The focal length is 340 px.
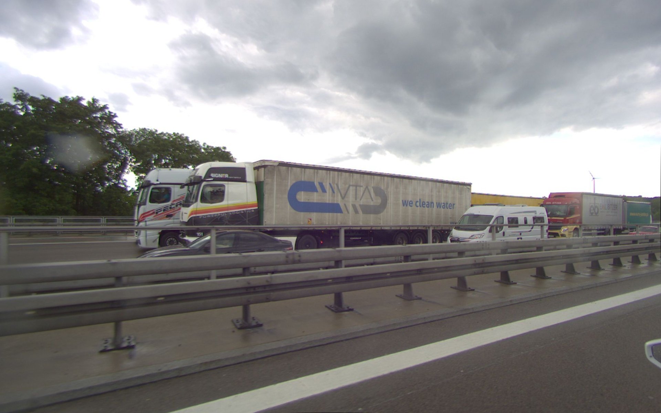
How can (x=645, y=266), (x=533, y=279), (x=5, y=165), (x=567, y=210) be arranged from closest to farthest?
(x=533, y=279), (x=645, y=266), (x=567, y=210), (x=5, y=165)

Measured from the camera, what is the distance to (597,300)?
222 inches

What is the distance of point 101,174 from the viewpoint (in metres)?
36.3

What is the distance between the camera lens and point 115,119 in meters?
45.1

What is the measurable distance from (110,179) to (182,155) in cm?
918

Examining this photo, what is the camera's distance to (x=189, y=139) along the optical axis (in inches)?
2053

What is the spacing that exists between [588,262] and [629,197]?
46.3 meters

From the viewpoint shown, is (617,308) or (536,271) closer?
(617,308)

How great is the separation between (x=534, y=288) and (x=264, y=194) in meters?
10.7

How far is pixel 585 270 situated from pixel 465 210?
9.74 m

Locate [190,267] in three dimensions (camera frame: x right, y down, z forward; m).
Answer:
(-1.57, 0.62, 3.74)

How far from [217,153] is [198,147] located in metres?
2.81

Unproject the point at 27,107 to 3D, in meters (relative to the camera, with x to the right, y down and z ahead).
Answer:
(-29.32, -9.35, 32.47)

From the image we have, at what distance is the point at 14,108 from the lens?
1253 inches

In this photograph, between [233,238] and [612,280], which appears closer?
[612,280]

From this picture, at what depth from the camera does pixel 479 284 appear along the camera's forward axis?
20.3 feet

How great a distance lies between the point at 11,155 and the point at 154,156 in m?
16.3

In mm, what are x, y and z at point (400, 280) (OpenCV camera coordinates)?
(1032, 1040, 5144)

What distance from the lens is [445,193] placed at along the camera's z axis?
66.1 ft

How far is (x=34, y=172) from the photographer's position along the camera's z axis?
1220 inches

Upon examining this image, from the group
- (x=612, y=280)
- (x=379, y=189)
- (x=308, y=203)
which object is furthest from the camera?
(x=379, y=189)

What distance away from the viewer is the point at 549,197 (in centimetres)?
2844

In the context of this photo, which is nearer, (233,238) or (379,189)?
(233,238)
